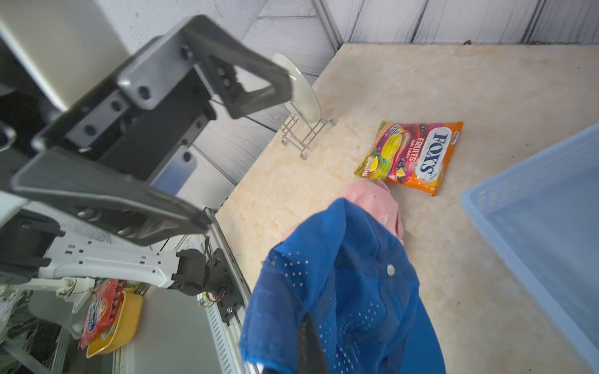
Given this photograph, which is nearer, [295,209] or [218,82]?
[218,82]

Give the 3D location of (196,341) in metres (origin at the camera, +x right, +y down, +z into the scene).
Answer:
(-0.253, 0.339, 0.537)

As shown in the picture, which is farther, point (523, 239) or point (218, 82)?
point (523, 239)

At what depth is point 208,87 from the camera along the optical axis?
0.16 meters

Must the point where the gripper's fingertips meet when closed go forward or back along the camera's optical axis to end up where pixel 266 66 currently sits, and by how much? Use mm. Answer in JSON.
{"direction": "forward", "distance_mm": 32}

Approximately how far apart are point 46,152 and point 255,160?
0.69 m

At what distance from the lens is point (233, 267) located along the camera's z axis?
0.55 meters

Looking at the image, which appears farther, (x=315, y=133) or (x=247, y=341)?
(x=315, y=133)

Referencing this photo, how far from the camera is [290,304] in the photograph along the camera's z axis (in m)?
0.08

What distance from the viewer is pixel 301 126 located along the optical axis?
643 millimetres

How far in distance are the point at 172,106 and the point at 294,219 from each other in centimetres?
39.5

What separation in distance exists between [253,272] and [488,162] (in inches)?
19.99

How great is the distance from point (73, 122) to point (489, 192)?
37.9 centimetres

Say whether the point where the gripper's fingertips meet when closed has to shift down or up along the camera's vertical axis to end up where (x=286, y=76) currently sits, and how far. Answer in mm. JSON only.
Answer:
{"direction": "up", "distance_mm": 121}

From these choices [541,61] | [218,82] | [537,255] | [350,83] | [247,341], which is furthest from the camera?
[350,83]

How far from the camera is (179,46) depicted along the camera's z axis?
131 millimetres

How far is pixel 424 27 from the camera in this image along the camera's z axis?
0.48 m

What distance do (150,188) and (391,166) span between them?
396 mm

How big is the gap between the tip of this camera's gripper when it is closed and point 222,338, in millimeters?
503

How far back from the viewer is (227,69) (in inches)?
5.91

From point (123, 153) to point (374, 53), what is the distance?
2.154 ft

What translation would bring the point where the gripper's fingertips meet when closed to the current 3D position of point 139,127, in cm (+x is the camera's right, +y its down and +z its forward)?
(-9.6, -9.2, 3.4)

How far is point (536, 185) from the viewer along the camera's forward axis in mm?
260

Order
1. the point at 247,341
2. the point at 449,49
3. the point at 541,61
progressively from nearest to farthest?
the point at 247,341 < the point at 541,61 < the point at 449,49

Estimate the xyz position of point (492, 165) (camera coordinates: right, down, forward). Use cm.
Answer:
(30.6, -5.0, 32.4)

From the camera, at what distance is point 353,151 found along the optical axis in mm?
493

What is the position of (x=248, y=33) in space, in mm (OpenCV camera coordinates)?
(-128, -426, 577)
